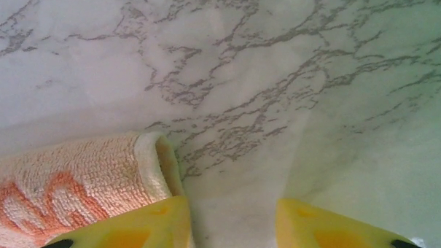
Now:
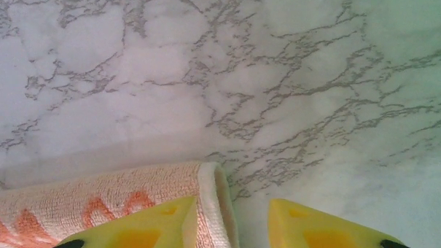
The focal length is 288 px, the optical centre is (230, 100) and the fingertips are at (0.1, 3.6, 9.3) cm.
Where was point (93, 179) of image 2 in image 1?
[9, 160]
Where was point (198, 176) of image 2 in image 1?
[135, 150]
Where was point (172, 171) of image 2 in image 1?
[103, 146]
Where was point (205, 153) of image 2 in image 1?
[145, 123]
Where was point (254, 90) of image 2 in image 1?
[201, 42]
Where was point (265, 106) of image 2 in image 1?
[216, 62]
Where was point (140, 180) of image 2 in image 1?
[64, 158]
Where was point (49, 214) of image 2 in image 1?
out of view
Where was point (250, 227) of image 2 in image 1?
[202, 211]
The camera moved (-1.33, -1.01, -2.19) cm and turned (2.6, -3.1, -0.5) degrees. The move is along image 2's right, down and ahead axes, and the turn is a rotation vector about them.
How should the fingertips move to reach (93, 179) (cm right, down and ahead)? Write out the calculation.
Same point in image 1: (9, 160)
Lens distortion: small
With the camera's turn undone = (9, 160) rotated by (-2.6, 3.1, 0.5) degrees = (30, 169)
Shift in x = 30 − 93 = -63 px
Pixels from centre = 30 − 230 = -200 px
Depth = (focal length × move right − pixels from centre × move ahead) ÷ shift = (288 × (-1.33) − (-200) × (-2.19)) ÷ (-63) = (-383.04 − 438) ÷ (-63) = -821.04 ÷ (-63) = 13.0 cm
Right of the camera = (x − centre x) × depth ÷ focal length = (93 − 230) × 13.0 ÷ 288 = -6.2 cm
Down from the camera = (y − centre y) × depth ÷ focal length = (179 − 100) × 13.0 ÷ 288 = 3.6 cm
Offset = (right, down, depth) − fingertips = (-6.2, 3.6, 13.0) − (0.1, 3.6, 9.3) = (-6.3, 0.0, 3.7) cm
Between the fingers? no
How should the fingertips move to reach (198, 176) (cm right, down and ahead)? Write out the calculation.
Same point in image 1: (135, 150)
Lens distortion: small
With the camera's turn undone = (135, 150) rotated by (-2.6, 3.1, 0.5) degrees = (151, 162)
Shift in x = 151 − 198 = -47 px
Pixels from centre = 151 − 230 = -79 px
Depth = (focal length × move right − pixels from centre × move ahead) ÷ shift = (288 × (-1.33) − (-79) × (-2.19)) ÷ (-47) = (-383.04 − 173.01) ÷ (-47) = -556.05 ÷ (-47) = 11.8 cm
Right of the camera = (x − centre x) × depth ÷ focal length = (198 − 230) × 11.8 ÷ 288 = -1.3 cm
Down from the camera = (y − centre y) × depth ÷ focal length = (176 − 100) × 11.8 ÷ 288 = 3.1 cm
Offset = (right, down, depth) − fingertips = (-1.3, 3.1, 11.8) − (0.1, 3.6, 9.3) = (-1.4, -0.5, 2.5) cm
Between the fingers? no
